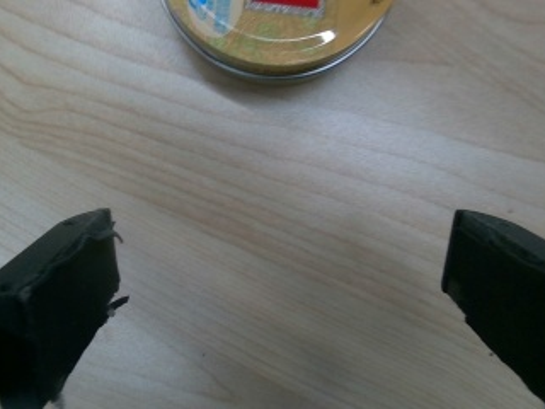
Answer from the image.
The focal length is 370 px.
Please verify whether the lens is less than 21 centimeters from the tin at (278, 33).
Yes

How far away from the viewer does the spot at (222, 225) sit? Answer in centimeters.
12.4 centimeters

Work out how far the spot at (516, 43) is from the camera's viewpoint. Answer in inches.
5.0 inches

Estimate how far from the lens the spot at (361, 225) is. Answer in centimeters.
12.8 centimeters

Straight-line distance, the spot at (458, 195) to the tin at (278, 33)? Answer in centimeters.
8.1 centimeters

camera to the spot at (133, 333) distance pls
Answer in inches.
4.9 inches

